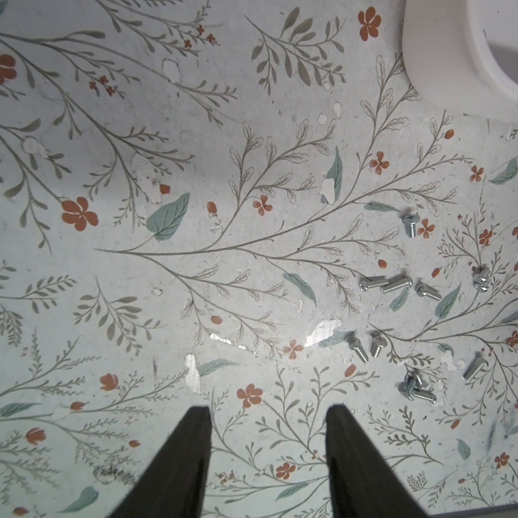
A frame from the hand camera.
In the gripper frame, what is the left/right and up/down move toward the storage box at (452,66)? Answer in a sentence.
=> In the gripper's frame, pointing the fingers straight at the storage box at (452,66) calls for a shift of 3.6 in to the right and 4.0 in up.
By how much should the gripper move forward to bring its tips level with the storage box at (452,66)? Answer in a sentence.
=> The approach depth from the fingertips to the storage box at (452,66) is about 4.4 in.
